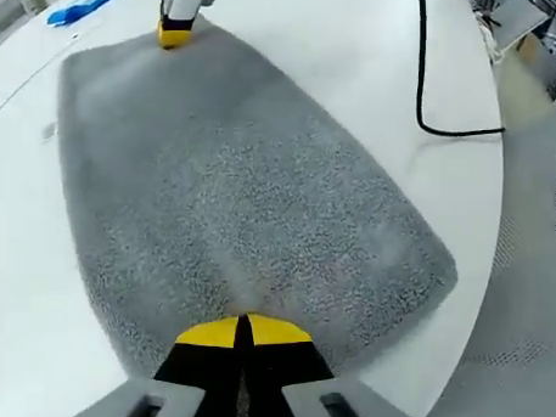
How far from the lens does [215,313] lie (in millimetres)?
110

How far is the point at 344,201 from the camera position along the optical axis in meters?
0.135

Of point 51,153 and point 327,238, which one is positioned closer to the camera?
point 327,238

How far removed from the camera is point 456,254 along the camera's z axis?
0.484 feet

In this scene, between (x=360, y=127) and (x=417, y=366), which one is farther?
(x=360, y=127)

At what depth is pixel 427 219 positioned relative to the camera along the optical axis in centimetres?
15.6

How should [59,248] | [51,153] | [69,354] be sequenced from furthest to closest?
[51,153] > [59,248] > [69,354]

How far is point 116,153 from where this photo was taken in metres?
0.146

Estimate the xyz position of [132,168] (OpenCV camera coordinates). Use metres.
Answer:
(-0.091, -0.025, 0.141)

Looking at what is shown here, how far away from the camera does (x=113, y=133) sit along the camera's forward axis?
0.154 meters

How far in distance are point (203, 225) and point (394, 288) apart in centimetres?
10.2

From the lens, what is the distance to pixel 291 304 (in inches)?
4.48

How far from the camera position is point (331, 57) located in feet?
0.718

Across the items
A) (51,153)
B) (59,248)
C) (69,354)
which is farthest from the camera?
(51,153)

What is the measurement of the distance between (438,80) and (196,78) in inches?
10.31

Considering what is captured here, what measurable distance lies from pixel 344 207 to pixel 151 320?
0.114 meters

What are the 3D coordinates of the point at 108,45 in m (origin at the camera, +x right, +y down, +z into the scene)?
(-0.204, -0.202, 0.219)

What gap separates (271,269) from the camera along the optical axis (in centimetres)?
12.0

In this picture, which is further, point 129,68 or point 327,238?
point 129,68

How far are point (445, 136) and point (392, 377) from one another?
0.197m

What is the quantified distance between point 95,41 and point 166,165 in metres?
0.284

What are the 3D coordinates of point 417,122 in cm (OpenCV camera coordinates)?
(12.3, -7.3, 19.1)

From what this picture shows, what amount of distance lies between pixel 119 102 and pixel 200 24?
14.7 centimetres
